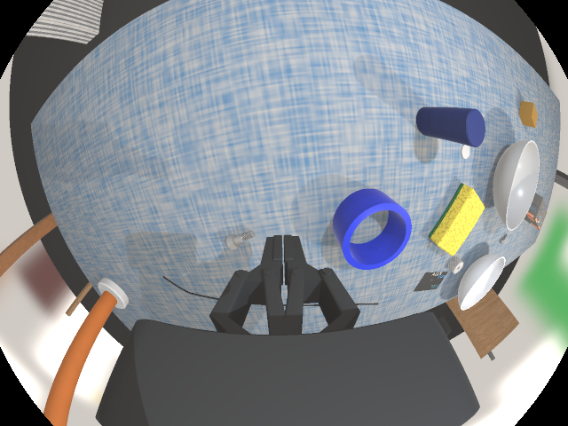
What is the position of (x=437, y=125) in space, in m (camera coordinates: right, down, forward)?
(0.170, -0.096, 0.153)

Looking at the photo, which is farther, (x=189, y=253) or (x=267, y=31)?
(x=189, y=253)

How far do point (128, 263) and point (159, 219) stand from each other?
14.9 centimetres

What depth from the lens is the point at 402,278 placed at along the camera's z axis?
308 millimetres

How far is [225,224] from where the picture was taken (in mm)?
247

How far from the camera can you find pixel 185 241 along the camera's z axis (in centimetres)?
25.8

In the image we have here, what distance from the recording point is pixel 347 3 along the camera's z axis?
126 millimetres

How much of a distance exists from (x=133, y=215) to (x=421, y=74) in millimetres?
452

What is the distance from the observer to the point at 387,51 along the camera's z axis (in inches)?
6.02

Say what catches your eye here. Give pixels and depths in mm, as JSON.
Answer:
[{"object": "sponge", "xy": [457, 219], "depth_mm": 221}, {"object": "card", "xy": [430, 280], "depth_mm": 321}, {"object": "coin", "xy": [465, 151], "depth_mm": 202}, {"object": "gear", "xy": [455, 264], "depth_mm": 284}, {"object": "cylinder", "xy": [452, 124], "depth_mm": 131}, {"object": "bolt", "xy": [236, 240], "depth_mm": 242}]

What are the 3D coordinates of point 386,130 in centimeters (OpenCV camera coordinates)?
(12.3, -10.0, 19.8)

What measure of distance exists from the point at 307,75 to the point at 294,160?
0.098 m

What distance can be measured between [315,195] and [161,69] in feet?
0.823

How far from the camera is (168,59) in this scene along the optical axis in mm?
151

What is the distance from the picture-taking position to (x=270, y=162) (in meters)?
0.215

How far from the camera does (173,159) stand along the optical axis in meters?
0.207

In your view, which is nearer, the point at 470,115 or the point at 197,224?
the point at 470,115

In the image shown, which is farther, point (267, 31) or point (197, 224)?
point (197, 224)
